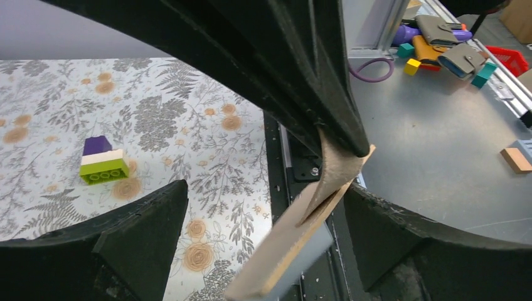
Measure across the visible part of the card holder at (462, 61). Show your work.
Real size ≈ 8.1 cm
Opposite edges: (448, 50), (478, 71)
Size in pixels = √((478 - 448)² + (71 - 50)²) = 37 px
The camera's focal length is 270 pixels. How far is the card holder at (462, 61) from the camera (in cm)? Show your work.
Distance from the camera = focal length × real size / size in pixels = 270 × 8.1 / 37 = 59.1 cm
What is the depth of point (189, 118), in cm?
54.0
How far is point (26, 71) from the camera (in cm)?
61.7
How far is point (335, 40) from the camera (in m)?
0.11
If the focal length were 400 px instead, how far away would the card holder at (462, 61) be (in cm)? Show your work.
Distance from the camera = focal length × real size / size in pixels = 400 × 8.1 / 37 = 87.6 cm
